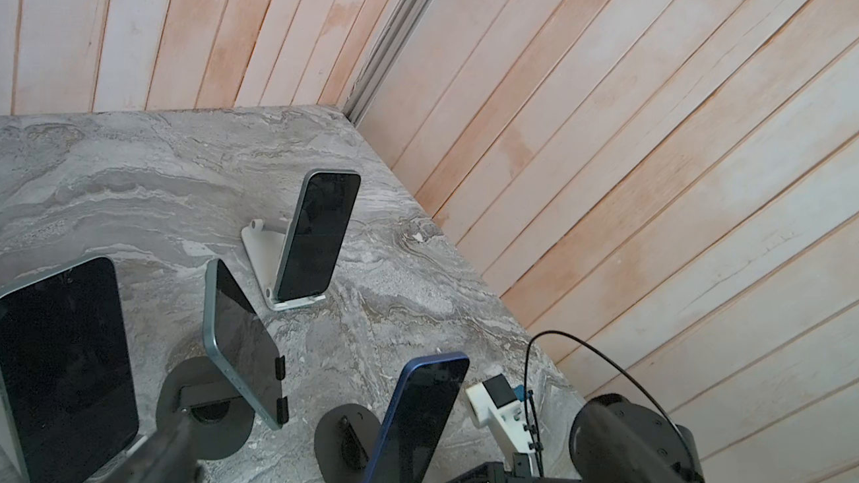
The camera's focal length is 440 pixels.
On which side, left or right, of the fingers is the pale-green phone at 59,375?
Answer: left
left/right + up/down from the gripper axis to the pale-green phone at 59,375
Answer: 8.0 in to the left, 5.4 in down
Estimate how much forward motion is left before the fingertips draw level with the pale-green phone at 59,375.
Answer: 5.4 in
